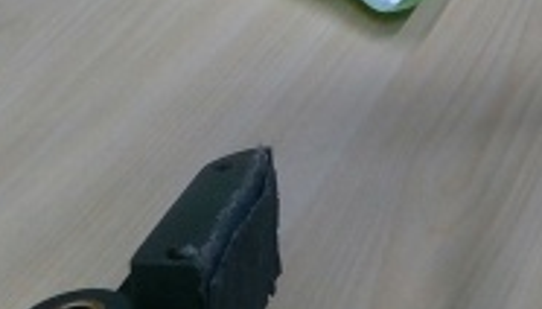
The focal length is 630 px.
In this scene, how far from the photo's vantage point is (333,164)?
195mm

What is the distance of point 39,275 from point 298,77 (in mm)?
98

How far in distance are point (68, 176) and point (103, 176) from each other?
0.40 inches

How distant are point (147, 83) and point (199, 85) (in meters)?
0.017

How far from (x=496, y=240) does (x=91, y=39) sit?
0.507 ft

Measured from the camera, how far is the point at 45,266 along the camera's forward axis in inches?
7.20

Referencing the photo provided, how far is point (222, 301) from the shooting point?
0.076m

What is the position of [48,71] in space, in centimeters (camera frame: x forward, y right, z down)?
(22.8, -7.2, -2.8)

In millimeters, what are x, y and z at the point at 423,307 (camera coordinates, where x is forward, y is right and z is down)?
(164, 41, 41)

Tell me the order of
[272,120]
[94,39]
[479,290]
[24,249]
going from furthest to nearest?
[94,39] > [272,120] > [24,249] > [479,290]

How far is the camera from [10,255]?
0.186 meters

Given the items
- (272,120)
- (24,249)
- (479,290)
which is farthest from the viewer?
(272,120)

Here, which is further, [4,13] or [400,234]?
[4,13]

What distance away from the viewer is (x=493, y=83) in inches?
8.29

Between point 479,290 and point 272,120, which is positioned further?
point 272,120

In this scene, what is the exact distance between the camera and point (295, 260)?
0.176 m

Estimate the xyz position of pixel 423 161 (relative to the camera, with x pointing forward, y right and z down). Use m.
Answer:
(0.193, 0.048, 0.002)

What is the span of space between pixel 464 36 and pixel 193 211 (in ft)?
0.562

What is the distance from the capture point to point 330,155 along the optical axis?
19.7 centimetres

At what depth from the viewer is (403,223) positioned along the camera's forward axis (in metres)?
0.180

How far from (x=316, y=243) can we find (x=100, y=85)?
0.093m

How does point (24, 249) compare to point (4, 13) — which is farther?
point (4, 13)

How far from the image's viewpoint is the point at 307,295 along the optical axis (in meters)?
0.170
